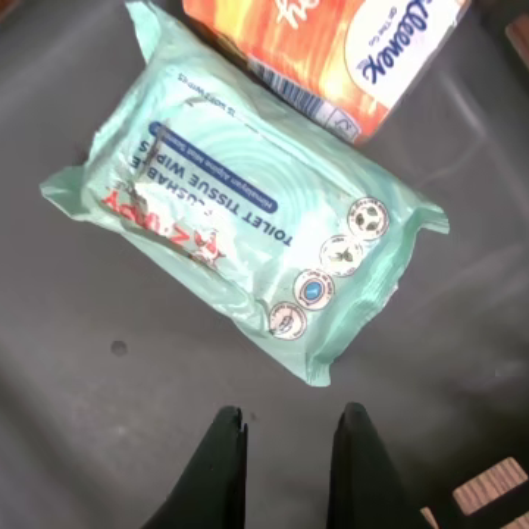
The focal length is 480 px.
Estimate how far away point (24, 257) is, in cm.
18.9
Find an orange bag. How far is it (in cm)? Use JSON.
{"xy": [340, 52], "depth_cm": 14.1}
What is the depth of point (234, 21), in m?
0.146
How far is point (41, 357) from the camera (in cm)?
19.6
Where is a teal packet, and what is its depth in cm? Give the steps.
Pixel: (268, 215)
Endpoints: (115, 112), (384, 304)
Apparent span = √((384 − 115)² + (304 − 112)²) = 330 px
Real span ≈ 11.0 cm
Distance from the camera = focal length × real span / apparent span = 480 × 11.0 / 330 = 16.0 cm
